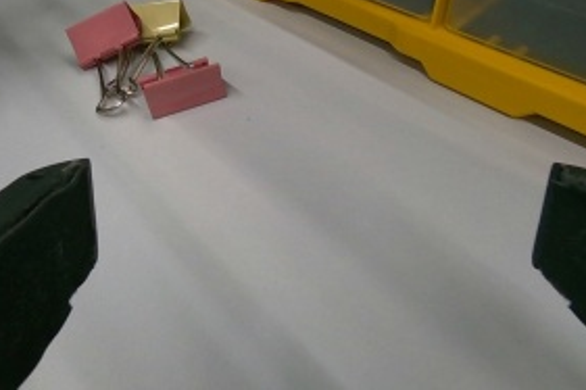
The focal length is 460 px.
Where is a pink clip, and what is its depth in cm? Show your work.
Pixel: (190, 84)
Opposite edges: (146, 99), (219, 76)
Size in the image = sqrt((219 - 146)**2 + (99 - 76)**2) = 77 px
Physical size ~ 4.0 cm
Distance from the camera = focal length * physical size / size in the image = 460 * 4.0 / 77 = 23.9 cm
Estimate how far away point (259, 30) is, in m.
0.306
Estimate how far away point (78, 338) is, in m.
0.157
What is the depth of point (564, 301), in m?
0.158
